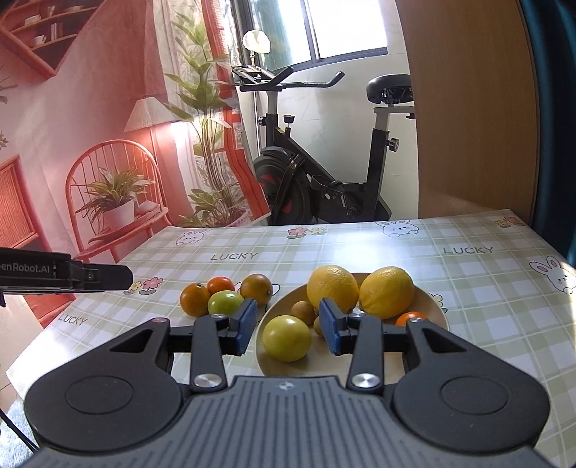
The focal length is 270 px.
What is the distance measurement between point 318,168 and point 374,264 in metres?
0.86

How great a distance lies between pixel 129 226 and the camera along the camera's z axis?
91.3 cm

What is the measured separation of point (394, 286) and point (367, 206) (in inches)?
35.17

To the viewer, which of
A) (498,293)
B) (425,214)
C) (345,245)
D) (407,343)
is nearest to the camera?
(407,343)

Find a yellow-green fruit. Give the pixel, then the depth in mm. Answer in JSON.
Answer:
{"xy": [287, 337], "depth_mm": 235}

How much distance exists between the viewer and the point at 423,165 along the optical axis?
580mm

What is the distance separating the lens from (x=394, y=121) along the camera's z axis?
1093 millimetres

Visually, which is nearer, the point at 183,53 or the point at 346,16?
the point at 183,53

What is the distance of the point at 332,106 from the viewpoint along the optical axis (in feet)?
4.26

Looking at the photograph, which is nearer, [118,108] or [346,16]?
[118,108]

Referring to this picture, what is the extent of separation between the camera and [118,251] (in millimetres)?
884

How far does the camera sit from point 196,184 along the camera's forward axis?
1160 mm

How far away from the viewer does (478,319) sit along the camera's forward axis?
0.24 metres

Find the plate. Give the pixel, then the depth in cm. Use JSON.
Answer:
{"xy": [437, 310], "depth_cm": 24.0}

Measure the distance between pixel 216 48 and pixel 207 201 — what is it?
0.76 meters

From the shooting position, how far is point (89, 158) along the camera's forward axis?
72.9 cm

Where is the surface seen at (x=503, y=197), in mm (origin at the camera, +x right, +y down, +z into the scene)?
(501, -93, 465)

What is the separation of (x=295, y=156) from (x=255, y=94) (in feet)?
2.18

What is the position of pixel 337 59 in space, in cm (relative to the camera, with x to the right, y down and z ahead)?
(27.4, -94.3, 118.1)
